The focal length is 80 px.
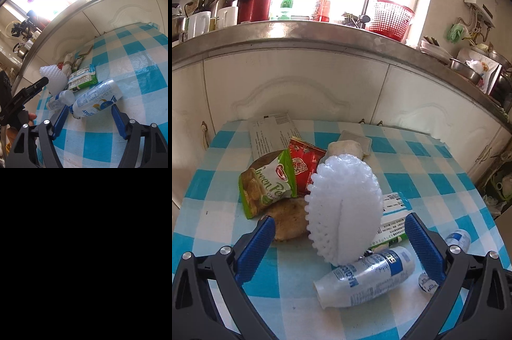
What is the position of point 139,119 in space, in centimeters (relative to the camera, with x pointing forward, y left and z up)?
(8.9, -8.2, -5.4)

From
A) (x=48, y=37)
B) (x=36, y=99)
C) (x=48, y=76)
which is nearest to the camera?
(x=48, y=76)

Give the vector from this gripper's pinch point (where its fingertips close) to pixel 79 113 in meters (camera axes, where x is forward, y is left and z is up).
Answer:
(0.001, 0.020, -0.012)

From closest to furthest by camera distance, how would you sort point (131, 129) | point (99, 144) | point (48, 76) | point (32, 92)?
point (131, 129) → point (99, 144) → point (32, 92) → point (48, 76)

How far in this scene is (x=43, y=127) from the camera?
0.063 meters

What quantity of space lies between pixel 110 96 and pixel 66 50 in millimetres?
409

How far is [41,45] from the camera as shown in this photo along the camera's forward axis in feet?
1.277

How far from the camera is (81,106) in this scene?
0.125 m

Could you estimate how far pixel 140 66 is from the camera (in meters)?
0.133

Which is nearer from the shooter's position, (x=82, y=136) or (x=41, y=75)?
(x=82, y=136)

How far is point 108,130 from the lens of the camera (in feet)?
0.361

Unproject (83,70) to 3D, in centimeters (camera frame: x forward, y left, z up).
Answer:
(22.1, 0.1, 3.8)

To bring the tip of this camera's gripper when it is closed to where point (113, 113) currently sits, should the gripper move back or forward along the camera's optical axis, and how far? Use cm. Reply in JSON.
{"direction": "back", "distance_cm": 2.9}

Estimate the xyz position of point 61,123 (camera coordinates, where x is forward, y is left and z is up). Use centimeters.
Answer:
(8.5, 2.8, -4.7)

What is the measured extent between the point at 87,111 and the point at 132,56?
0.163 metres

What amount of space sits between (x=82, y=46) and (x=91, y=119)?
0.363 metres

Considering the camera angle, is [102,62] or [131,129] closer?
[131,129]

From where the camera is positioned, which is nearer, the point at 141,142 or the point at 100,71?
the point at 141,142

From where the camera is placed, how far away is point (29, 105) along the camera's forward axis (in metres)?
0.656

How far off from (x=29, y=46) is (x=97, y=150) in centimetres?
74.1

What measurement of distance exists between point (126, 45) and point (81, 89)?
0.610 ft

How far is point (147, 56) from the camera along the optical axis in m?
0.129

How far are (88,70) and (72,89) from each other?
0.216 ft

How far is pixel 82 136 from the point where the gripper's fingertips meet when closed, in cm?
6.6

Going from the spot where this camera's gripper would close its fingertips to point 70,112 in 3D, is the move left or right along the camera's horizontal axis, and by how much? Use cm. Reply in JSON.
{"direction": "left", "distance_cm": 4.8}

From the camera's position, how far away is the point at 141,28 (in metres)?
0.187

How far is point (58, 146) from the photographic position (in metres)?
0.147
